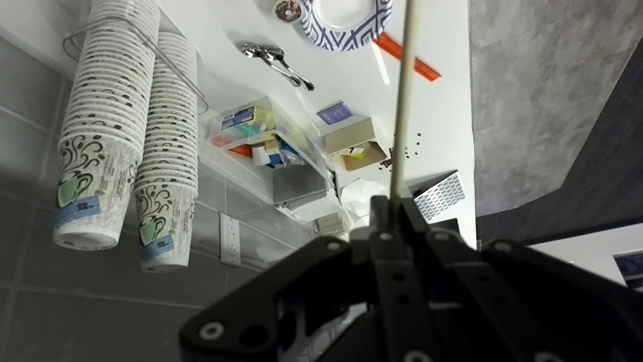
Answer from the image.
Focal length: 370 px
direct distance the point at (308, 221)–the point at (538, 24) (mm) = 1568
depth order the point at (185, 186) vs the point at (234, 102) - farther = point at (234, 102)
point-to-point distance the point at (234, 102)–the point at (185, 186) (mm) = 323
